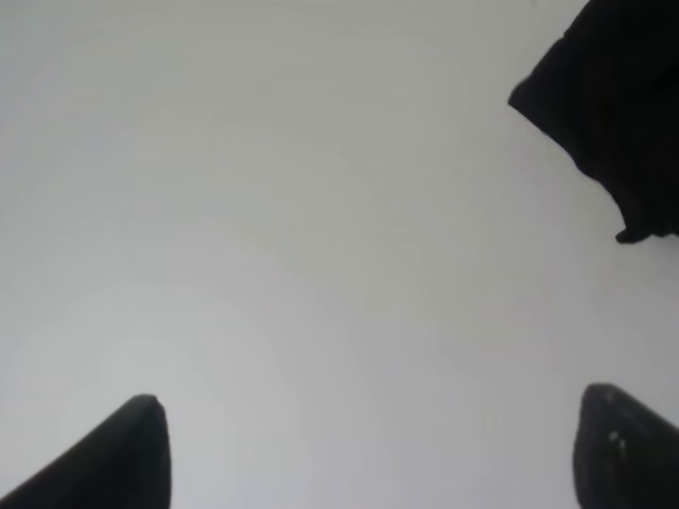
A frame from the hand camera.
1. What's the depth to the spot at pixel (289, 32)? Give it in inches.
18.9
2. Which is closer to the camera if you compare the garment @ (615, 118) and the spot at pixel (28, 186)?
garment @ (615, 118)
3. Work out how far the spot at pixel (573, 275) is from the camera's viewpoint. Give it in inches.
16.1
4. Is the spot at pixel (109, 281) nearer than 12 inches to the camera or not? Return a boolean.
False
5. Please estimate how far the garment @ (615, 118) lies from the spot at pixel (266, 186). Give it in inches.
9.0
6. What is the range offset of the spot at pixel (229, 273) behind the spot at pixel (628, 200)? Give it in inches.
3.4
